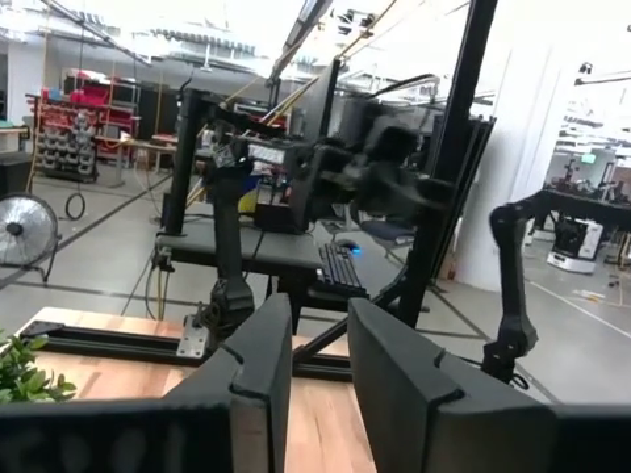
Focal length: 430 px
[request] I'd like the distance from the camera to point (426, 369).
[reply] 69 mm
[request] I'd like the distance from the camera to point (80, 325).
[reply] 762 mm
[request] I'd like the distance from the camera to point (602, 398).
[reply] 2333 mm
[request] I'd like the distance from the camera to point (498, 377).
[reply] 948 mm
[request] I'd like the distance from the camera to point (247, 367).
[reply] 67 mm
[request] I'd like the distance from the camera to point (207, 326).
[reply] 791 mm
